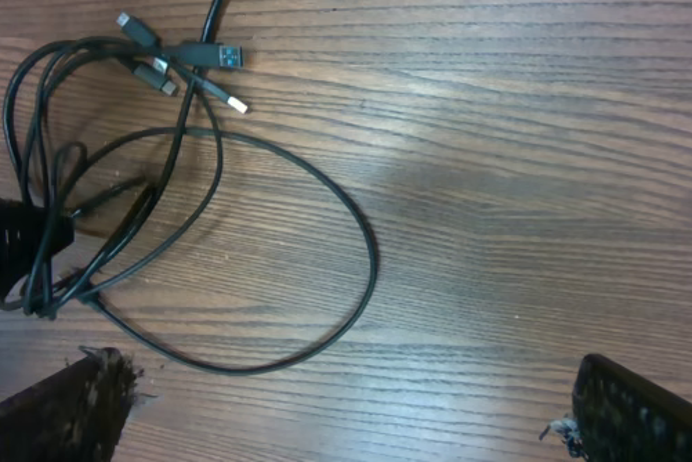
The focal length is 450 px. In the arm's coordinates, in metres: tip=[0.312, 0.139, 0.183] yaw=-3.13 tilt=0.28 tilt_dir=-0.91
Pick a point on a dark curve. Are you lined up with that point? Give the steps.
Dark curve: at (46, 295)
Where the gripper would land: (413, 204)
Gap right in the picture ≈ -0.200 m
Gap up in the picture ≈ -0.047 m
Picture right, in the arm's axes = (cos(yaw), sin(yaw)) = (cos(-3.13), sin(-3.13)) = (-1.000, -0.012)
Picture up, in the arm's axes = (-sin(yaw), cos(yaw)) = (0.012, -1.000)
Move = gap right · picture right + gap up · picture up = -0.200 · (-1.000, -0.012) + (-0.047) · (0.012, -1.000) = (0.199, 0.049) m
Target = tip + move = (0.312, 0.139) + (0.199, 0.049) = (0.511, 0.188) m
Length of the move = √(0.199² + 0.049²) = 0.205 m
Lined up (within 0.02 m)? 0.205 ≥ 0.02, so no
